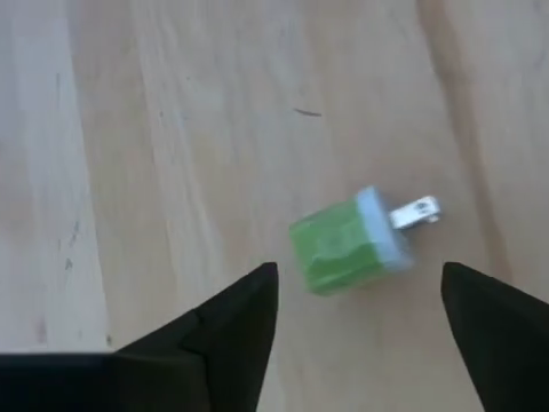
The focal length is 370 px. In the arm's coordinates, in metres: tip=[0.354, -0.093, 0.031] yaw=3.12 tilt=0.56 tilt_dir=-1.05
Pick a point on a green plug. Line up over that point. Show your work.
Green plug: pixel (344, 244)
Going straight down, the gripper lands at: (366, 272)
Offset right in the picture ~ -0.007 m
Offset up in the picture ~ 0.009 m
Picture right, in the arm's axes = (cos(yaw), sin(yaw)) = (cos(3.12), sin(3.12)) = (-1.000, 0.022)
Picture up, in the arm's axes = (-sin(yaw), cos(yaw)) = (-0.022, -1.000)
Move = offset right * picture right + offset up * picture up = -0.007 * (-1.000, 0.022) + 0.009 * (-0.022, -1.000) = (0.007, -0.009) m
Goal = tip + move = (0.354, -0.093) + (0.007, -0.009) = (0.361, -0.102) m
Distance to move = sqrt(0.007**2 + (-0.009)**2) = 0.011 m
Lined up before moving (within 0.02 m)? 0.011 < 0.02, so yes
